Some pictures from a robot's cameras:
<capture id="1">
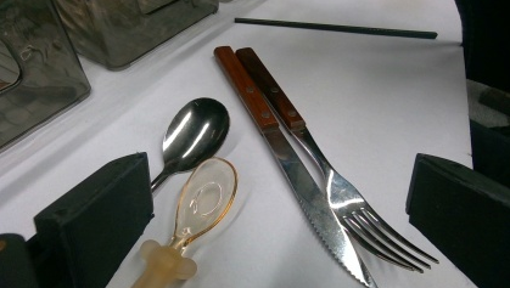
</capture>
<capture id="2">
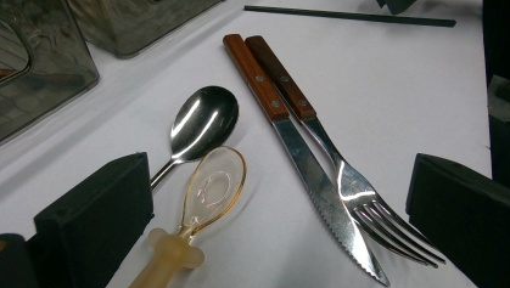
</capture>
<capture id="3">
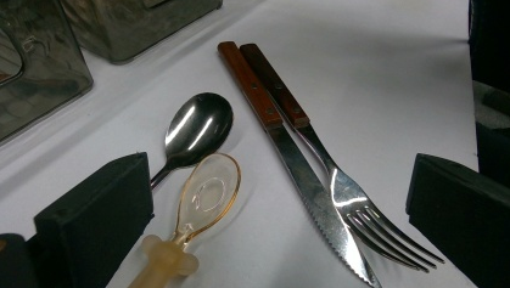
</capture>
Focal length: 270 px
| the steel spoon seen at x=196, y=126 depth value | 0.160 meters |
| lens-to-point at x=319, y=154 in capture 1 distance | 0.172 meters |
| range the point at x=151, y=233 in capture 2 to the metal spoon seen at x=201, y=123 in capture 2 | 0.066 meters |
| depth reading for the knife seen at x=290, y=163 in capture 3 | 0.160 meters |
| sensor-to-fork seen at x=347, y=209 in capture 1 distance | 0.149 meters |
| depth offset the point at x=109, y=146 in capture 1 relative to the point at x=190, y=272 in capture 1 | 0.046 meters |
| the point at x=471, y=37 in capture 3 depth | 0.313 meters |
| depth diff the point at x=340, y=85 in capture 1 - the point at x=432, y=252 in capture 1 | 0.089 meters |
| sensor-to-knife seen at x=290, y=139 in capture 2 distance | 0.166 meters |
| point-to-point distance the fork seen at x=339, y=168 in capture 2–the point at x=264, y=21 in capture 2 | 0.180 meters |
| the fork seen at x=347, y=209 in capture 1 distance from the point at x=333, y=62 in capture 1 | 0.157 meters |
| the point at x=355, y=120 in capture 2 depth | 0.189 meters |
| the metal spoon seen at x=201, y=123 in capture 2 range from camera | 0.159 meters |
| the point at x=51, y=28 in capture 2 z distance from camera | 0.146 meters |
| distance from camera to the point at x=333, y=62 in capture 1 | 0.253 meters |
